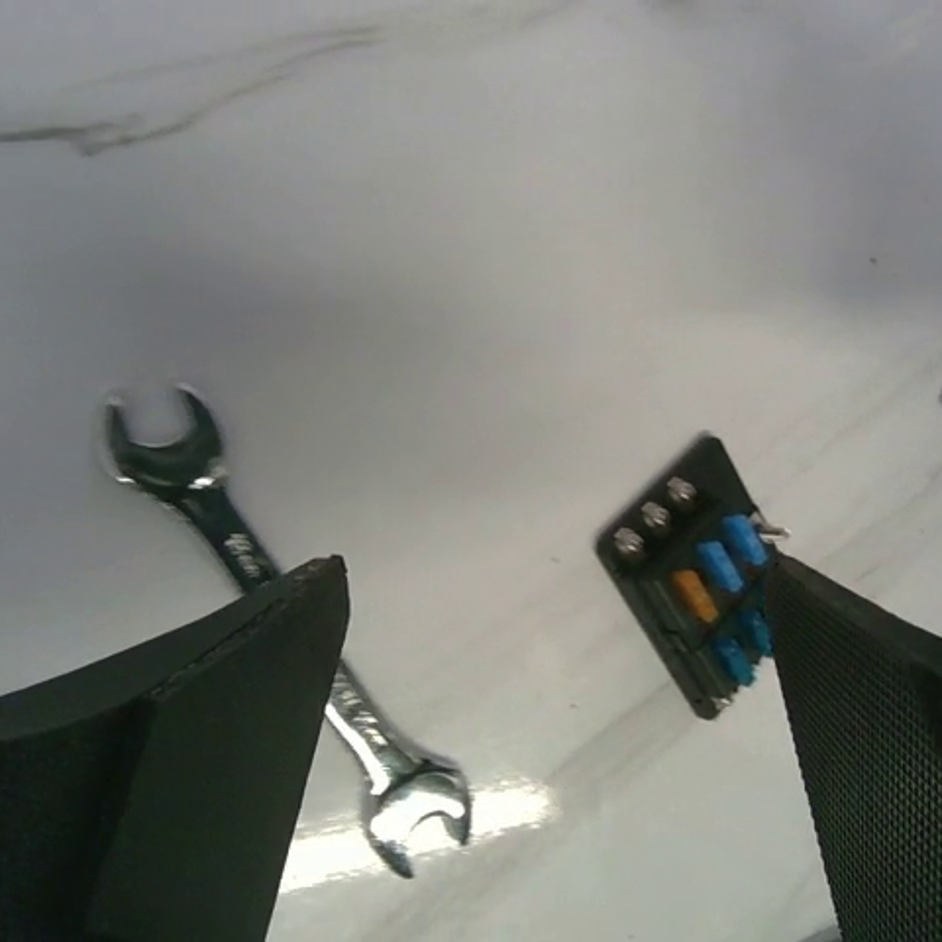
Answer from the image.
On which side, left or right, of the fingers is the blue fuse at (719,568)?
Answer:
Right, that's it.
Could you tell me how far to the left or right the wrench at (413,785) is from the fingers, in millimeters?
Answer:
35 mm to the left or so.
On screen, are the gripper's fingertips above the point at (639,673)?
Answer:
Yes.
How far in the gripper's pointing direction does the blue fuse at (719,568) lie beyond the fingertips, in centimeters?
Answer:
That'd be 6.3 cm.
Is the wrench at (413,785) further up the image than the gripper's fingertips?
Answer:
No.
